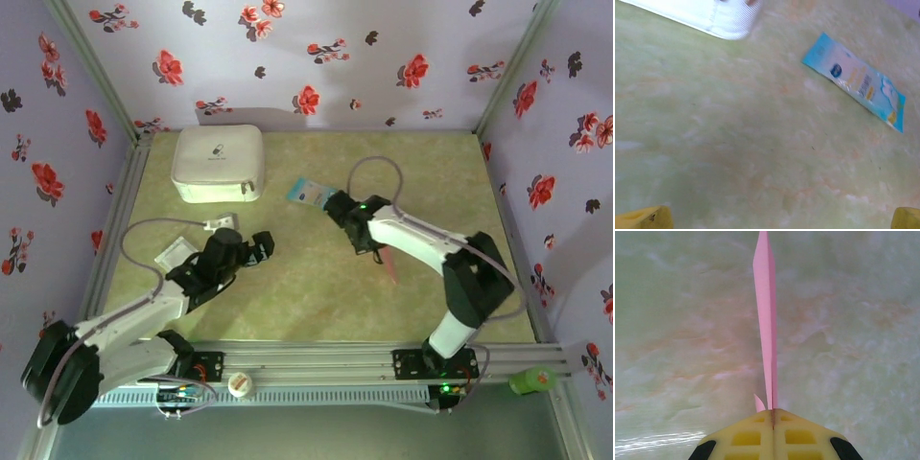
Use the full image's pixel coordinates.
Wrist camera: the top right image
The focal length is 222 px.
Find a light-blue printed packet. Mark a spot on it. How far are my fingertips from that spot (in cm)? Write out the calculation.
Where the fingertips would meet: at (781, 204), depth ≈ 9.5 cm
Light-blue printed packet: at (854, 82), depth ≈ 30.9 cm
Ahead = object depth − fingertip depth = 30.9 − 9.5 = 21.4 cm
Right of the fingertips ≈ 10.5 cm
Down from the fingertips ≈ -10.4 cm
Total distance = √(ahead² + right² + down²) = √(21.4² + 10.5² + (-10.4)²) = 26.0 cm
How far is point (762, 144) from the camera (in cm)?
23.1
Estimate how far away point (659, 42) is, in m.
0.219
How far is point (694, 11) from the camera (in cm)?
21.9
